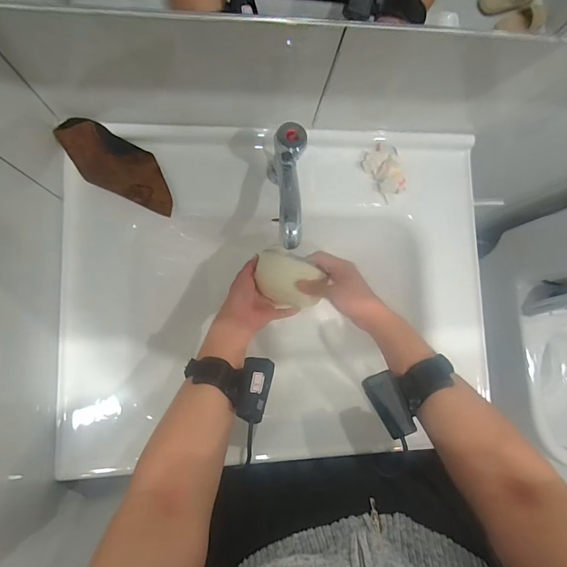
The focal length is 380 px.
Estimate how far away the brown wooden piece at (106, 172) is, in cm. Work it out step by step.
Endpoints: (53, 130), (172, 200)
Physical span ≈ 18.9 cm
Span in the image = √((172 − 53)² + (200 − 130)²) = 138 px
Distance from the camera = focal length × physical span ÷ span in the image = 380 × 18.9 ÷ 138 = 52.0 cm
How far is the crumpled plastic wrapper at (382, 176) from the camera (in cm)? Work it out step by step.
Endpoints: (371, 147), (402, 191)
Physical span ≈ 8.2 cm
Span in the image = √((402 − 371)² + (191 − 147)²) = 54 px
Distance from the camera = focal length × physical span ÷ span in the image = 380 × 8.2 ÷ 54 = 57.7 cm
